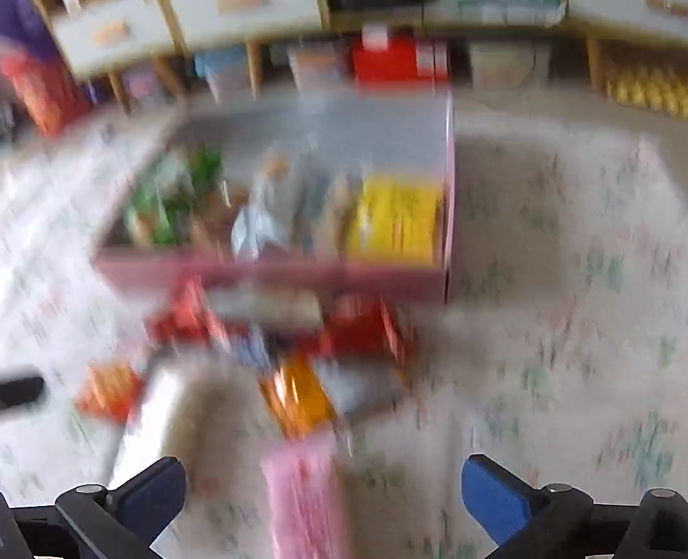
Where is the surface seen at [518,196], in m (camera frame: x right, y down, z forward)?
(0.132, -0.066, 0.344)

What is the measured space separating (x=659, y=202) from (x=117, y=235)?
42.3 centimetres

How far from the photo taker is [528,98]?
98.6cm

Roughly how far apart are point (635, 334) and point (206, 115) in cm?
39.5

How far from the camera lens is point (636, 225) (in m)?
0.309

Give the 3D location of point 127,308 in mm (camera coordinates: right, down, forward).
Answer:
(-160, 18, 329)

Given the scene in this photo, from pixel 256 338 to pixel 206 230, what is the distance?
92mm

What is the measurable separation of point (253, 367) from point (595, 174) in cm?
30.8

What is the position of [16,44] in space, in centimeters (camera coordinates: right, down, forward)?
(-94.6, -74.6, 104.8)

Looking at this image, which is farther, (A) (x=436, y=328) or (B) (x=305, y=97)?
(B) (x=305, y=97)

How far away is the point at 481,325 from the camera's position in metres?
0.276

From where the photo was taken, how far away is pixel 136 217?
33.1 centimetres

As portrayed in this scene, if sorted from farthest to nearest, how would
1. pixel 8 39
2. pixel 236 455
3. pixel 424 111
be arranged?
pixel 8 39 → pixel 424 111 → pixel 236 455

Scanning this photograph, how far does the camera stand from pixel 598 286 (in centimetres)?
28.0

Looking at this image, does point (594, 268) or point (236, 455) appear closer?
point (236, 455)

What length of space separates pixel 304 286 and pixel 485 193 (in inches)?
6.35

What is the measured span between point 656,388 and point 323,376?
196mm

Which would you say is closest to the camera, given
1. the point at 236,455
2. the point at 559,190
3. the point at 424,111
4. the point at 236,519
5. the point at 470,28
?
the point at 236,519

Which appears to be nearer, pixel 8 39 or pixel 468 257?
pixel 468 257

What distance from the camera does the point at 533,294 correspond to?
285 mm

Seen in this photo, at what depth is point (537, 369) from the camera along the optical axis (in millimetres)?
252

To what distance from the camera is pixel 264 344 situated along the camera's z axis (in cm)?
26.8

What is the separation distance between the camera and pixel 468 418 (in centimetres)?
24.0
